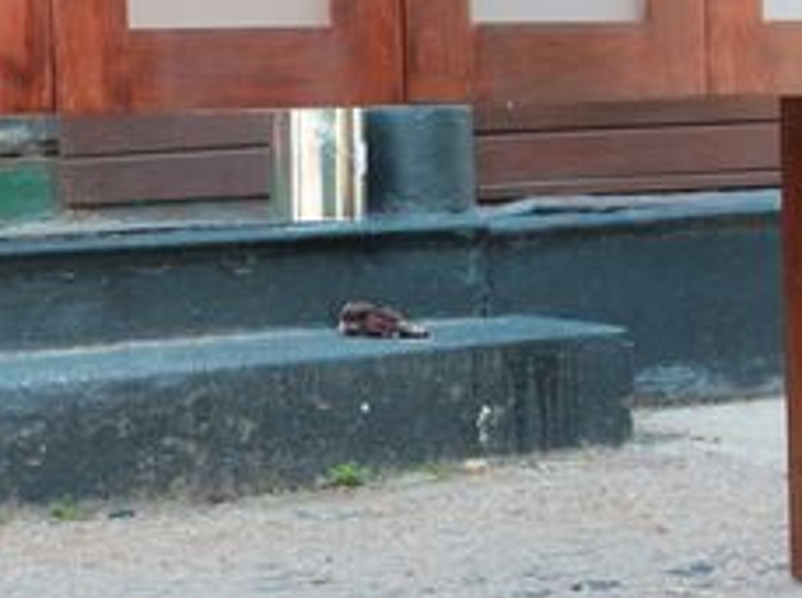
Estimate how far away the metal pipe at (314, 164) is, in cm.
611.3
